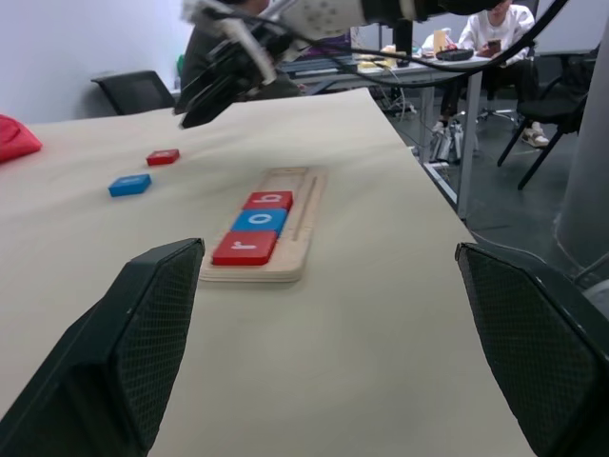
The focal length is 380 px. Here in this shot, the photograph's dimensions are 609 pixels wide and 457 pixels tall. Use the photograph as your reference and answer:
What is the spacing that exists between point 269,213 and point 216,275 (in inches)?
2.45

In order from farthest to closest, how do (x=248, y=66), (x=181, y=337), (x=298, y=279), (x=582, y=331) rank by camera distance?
(x=248, y=66) → (x=298, y=279) → (x=181, y=337) → (x=582, y=331)

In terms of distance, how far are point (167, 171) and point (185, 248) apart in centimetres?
31.9

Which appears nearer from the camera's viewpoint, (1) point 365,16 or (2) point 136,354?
(2) point 136,354

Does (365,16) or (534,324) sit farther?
(365,16)

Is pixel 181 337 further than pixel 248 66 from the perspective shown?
No

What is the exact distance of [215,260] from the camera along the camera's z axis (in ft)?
0.688

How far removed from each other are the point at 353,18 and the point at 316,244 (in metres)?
0.252

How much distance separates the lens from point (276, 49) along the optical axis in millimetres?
360

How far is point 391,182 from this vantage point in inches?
12.33

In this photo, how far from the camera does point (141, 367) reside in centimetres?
6.5

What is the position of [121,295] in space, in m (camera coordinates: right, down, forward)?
(-0.033, 0.012, 0.067)

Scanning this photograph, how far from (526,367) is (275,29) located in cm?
36.1

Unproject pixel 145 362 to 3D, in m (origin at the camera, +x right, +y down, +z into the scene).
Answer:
(-0.029, 0.024, 0.067)

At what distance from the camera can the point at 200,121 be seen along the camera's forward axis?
0.401 meters

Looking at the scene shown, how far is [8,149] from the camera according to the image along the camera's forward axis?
517 mm

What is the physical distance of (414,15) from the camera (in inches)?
14.41

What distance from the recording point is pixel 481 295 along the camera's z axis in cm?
8.8

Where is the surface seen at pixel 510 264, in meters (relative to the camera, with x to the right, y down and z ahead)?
(0.043, 0.007, 0.079)

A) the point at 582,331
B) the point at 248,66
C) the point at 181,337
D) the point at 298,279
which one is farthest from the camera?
the point at 248,66

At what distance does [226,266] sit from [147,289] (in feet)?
0.468

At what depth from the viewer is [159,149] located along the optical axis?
1.532 ft

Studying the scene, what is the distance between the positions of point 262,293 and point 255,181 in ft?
0.551
